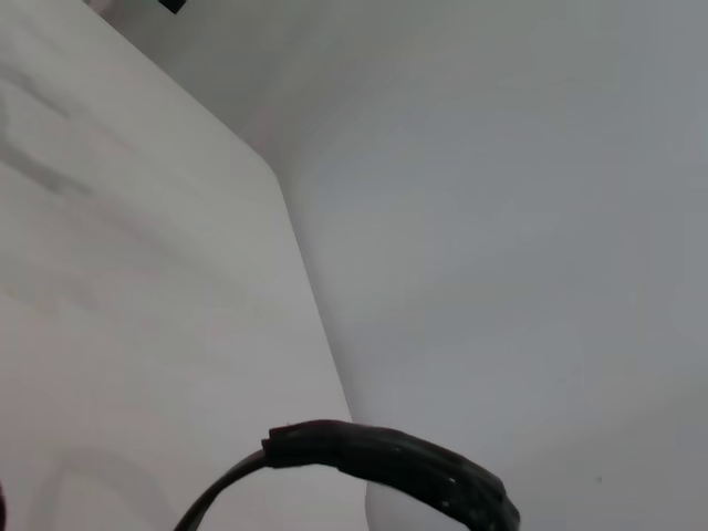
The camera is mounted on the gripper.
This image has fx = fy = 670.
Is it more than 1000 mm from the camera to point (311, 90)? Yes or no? no
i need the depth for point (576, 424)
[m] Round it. ~0.45 m
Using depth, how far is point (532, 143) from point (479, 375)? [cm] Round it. ~20 cm
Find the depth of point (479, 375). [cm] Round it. ~51 cm
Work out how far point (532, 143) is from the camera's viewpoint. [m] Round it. ~0.57 m
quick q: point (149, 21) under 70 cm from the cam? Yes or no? no
